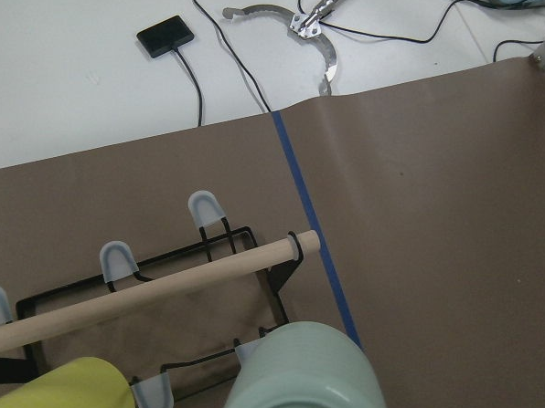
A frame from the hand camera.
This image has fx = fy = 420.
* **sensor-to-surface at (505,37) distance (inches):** 27.5
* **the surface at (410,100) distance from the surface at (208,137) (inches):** 10.5
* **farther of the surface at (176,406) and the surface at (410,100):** surface at (410,100)
